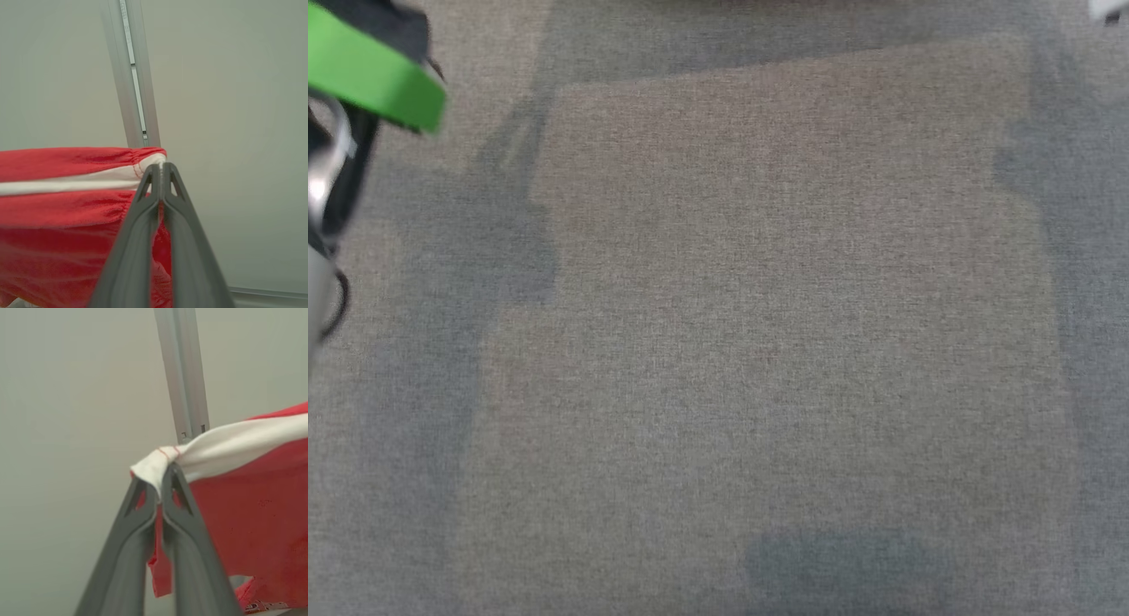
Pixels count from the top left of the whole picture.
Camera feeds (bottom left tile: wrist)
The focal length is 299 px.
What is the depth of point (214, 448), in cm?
12.5
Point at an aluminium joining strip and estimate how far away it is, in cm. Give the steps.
Pixel: (180, 366)
Opposite edges: (160, 343), (198, 337)
Apparent size = sqrt((198 - 160)^2 + (343 - 337)^2) = 38 px
Physical size: about 6.6 cm
Depth = focal length * physical size / apparent size = 299 * 6.6 / 38 = 51.9 cm
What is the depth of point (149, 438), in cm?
50.9
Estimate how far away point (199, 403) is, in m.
0.518
